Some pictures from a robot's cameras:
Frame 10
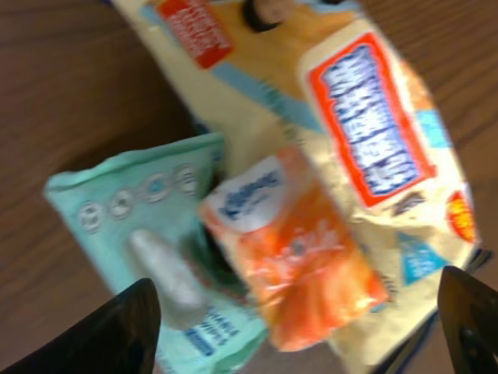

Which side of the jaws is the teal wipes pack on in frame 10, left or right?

left

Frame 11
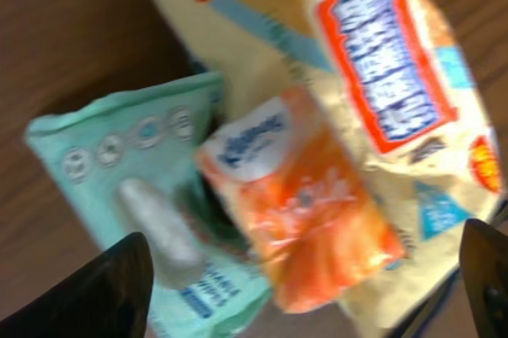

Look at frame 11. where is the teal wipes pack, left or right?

left

